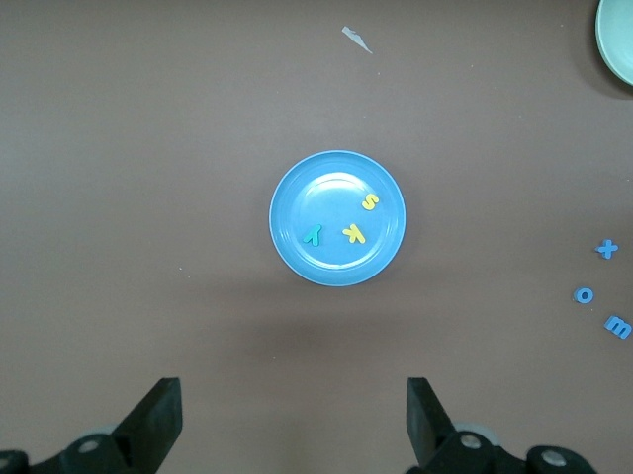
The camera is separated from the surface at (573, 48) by 55 cm.
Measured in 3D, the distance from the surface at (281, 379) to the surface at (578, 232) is 51 cm.
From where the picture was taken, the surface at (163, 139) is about 57 cm away.
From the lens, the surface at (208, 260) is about 59 cm away.
